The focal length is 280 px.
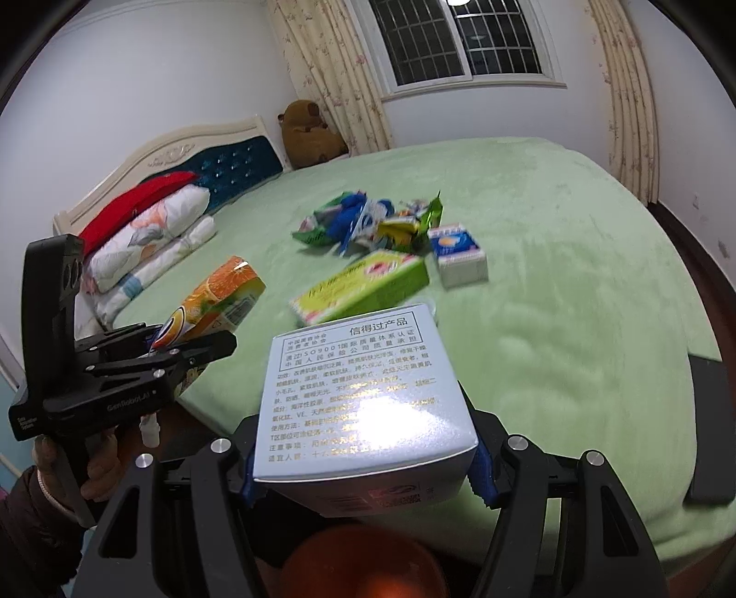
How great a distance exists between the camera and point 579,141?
134.7cm

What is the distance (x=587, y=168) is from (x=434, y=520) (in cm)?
90.7

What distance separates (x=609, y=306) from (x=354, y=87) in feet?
8.073

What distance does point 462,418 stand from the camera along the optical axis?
6.7 centimetres

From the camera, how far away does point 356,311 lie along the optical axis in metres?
0.286

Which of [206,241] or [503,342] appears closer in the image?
[503,342]

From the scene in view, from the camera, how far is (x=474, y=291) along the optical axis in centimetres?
27.7

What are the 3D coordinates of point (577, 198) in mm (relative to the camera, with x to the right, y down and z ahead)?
(396, -232, 399)

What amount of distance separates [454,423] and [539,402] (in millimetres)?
142

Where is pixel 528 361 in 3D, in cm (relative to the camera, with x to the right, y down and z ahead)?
(12.3, 3.3, 19.4)

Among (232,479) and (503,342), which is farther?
(503,342)

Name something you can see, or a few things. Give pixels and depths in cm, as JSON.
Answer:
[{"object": "pale printed box", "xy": [364, 391], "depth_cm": 7.8}]

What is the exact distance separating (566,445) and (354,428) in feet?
0.505

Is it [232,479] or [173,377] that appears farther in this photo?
[173,377]

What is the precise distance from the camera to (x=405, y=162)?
3.396 feet

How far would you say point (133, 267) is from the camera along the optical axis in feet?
2.523

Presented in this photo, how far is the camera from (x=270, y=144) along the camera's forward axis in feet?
6.055

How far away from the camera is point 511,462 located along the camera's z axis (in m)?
0.064
